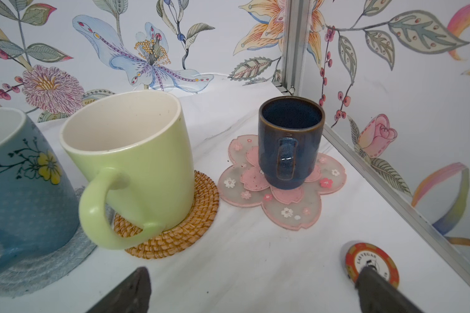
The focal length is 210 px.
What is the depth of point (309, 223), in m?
0.210
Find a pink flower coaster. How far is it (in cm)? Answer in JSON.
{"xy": [297, 206], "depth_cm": 22.5}
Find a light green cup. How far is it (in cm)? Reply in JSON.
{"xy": [135, 163], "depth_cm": 13.4}
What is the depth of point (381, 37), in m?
0.273
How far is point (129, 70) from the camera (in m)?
0.412
